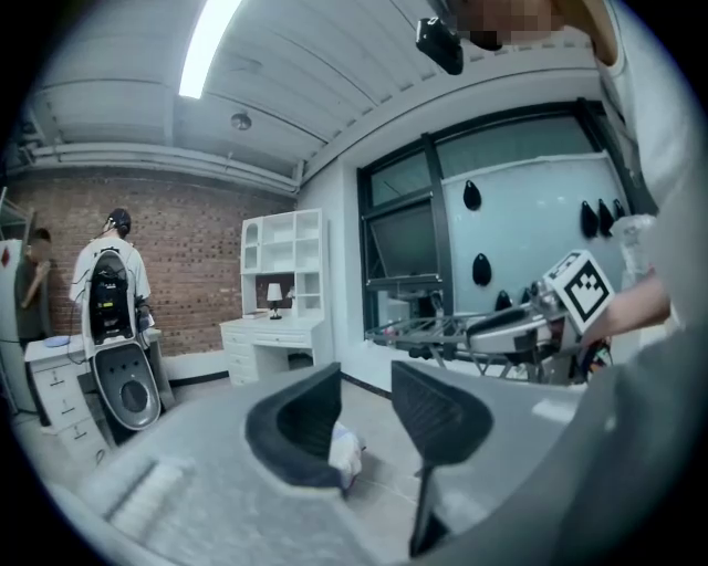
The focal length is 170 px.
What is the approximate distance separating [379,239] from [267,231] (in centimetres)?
131.8

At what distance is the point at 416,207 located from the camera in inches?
60.59

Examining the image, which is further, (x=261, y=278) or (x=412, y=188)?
(x=261, y=278)

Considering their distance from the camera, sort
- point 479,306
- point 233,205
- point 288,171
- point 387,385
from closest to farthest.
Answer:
point 479,306, point 387,385, point 233,205, point 288,171

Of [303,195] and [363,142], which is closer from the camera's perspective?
[363,142]

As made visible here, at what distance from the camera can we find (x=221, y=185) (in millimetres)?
1596

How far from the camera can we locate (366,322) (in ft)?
6.042

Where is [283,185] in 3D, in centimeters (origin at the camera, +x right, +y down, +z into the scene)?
(-104.5, -127.7, 195.9)

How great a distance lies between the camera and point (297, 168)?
200.4 cm

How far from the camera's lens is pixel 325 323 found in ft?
5.326

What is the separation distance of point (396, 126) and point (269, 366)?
2670mm

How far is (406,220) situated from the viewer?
5.431 ft

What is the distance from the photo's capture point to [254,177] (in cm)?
167.5

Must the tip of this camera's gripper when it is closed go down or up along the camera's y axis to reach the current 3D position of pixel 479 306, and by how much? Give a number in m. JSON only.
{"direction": "down", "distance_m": 0.167}

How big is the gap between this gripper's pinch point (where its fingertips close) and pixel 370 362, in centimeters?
153.0

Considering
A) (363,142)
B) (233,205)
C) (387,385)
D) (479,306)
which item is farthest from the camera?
(233,205)

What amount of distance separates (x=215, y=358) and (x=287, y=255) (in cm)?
151.5

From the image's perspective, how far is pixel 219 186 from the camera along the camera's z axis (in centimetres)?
157.8

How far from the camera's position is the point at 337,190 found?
5.790 feet

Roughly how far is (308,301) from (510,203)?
2.129 meters

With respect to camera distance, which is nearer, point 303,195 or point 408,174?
point 408,174

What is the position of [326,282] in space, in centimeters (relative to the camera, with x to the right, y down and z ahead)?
(-36.0, 3.0, 172.7)

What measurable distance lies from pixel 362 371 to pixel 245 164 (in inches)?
103.80

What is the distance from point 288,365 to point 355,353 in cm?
89.7

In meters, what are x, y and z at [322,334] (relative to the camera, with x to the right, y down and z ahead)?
(-0.366, 0.519, 1.509)

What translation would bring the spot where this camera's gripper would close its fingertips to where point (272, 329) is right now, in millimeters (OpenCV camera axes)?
(-740, 365, 1146)

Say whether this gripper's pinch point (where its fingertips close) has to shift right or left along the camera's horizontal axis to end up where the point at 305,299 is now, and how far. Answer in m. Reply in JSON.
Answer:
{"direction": "left", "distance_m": 0.629}
